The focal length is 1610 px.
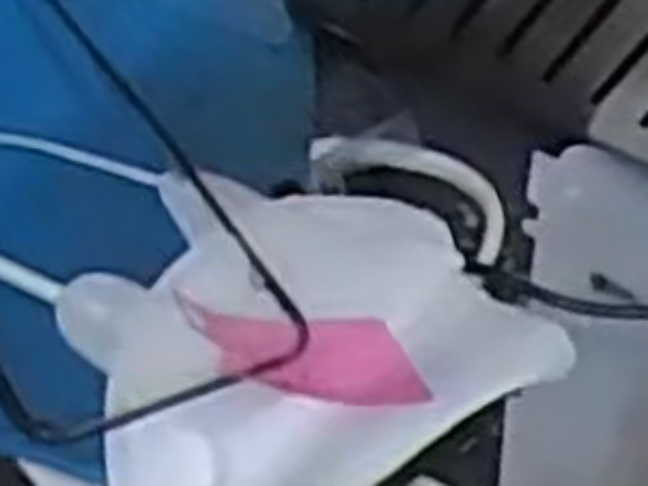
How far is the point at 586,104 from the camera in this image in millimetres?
433

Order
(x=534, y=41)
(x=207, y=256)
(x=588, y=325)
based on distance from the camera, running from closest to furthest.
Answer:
(x=207, y=256), (x=588, y=325), (x=534, y=41)

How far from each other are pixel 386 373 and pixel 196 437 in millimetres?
46

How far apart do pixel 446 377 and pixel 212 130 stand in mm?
99

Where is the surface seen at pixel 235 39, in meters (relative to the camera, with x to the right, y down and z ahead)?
(-0.024, -0.055, 0.441)

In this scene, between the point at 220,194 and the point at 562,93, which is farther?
the point at 562,93

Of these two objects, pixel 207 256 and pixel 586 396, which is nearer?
pixel 207 256

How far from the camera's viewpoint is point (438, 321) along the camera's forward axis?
359 mm

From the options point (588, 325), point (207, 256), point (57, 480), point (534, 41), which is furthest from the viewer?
point (534, 41)

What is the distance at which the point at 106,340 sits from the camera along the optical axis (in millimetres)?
334

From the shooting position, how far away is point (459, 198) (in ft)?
1.409

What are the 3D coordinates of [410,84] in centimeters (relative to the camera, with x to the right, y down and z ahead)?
(2.5, -4.6, 46.6)

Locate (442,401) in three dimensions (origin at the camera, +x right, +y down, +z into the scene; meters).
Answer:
(0.024, 0.033, 0.332)

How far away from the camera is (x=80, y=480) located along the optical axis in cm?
30.8

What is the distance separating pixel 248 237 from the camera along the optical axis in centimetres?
36.4

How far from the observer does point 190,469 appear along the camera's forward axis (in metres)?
0.308

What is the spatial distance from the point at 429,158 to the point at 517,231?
1.31 inches

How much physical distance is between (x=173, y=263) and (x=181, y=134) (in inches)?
1.71

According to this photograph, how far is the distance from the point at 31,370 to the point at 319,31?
0.184 metres

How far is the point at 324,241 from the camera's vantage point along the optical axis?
378 millimetres

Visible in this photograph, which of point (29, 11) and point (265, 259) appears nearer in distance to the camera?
point (265, 259)

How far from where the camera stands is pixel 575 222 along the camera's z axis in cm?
41.8

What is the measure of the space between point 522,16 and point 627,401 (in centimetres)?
10.8
